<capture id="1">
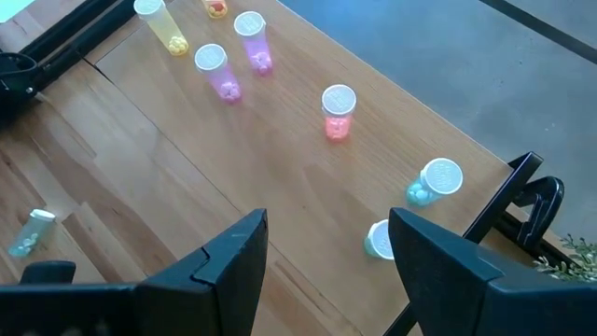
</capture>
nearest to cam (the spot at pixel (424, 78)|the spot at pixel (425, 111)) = spot at pixel (425, 111)
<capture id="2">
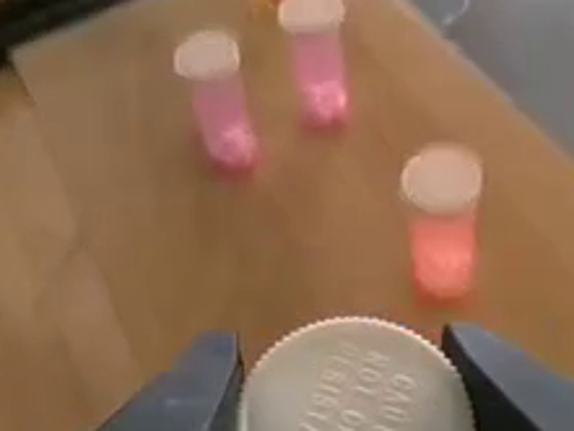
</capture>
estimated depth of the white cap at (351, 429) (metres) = 0.09
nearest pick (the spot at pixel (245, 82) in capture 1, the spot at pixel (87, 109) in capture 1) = spot at pixel (245, 82) in capture 1
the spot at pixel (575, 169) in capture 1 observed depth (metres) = 1.22
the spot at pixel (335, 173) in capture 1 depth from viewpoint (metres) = 0.28
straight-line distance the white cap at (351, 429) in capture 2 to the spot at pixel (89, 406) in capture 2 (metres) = 0.42
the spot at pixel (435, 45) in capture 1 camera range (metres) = 1.43
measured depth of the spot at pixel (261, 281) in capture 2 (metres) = 0.34
